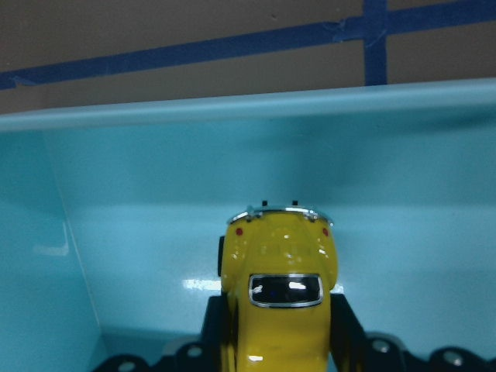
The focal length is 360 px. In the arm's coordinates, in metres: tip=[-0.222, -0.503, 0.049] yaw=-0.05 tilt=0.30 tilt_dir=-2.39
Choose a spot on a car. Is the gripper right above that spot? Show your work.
Car: pixel (277, 257)
Going straight down, the gripper lands at: (289, 254)
Gap right in the picture: about 0.002 m
Gap up in the picture: about 0.036 m
Picture right, in the arm's axes = (cos(yaw), sin(yaw)) = (cos(-0.05), sin(-0.05)) = (0.999, -0.050)
Picture up, in the arm's axes = (-sin(yaw), cos(yaw)) = (0.050, 0.999)
Move = gap right * picture right + gap up * picture up = 0.002 * (0.999, -0.050) + 0.036 * (0.050, 0.999) = (0.004, 0.036) m
Target = tip + move = (-0.222, -0.503) + (0.004, 0.036) = (-0.218, -0.467) m
Distance to move = sqrt(0.004^2 + 0.036^2) = 0.036 m
Lined up (within 0.02 m)? 0.036 >= 0.02, so no
